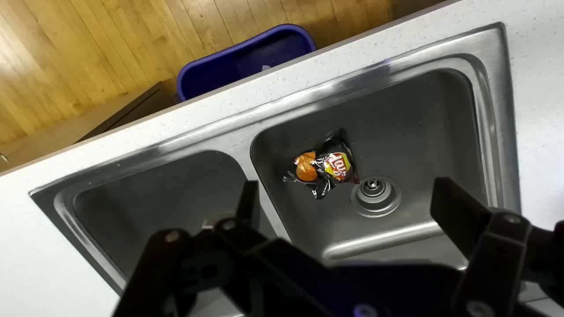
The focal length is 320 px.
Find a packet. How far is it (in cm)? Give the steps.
Location: (322, 168)
Edge pixels: (290, 181), (351, 155)
Size in the image = sqrt((351 - 290)^2 + (181 - 155)^2) = 66 px
Actual size ≈ 13.4 cm
Distance = focal length * actual size / size in the image = 320 * 13.4 / 66 = 65.0 cm
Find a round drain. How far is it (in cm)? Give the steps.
Location: (376, 194)
Edge pixels: (350, 196), (400, 196)
Size in the image = 400 - 350 = 50 px
Actual size ≈ 11.0 cm
Distance = focal length * actual size / size in the image = 320 * 11.0 / 50 = 70.4 cm
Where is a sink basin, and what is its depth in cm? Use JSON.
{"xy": [420, 108], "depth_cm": 61.4}
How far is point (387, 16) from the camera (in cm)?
121.0
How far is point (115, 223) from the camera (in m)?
0.720
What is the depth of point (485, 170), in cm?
53.0
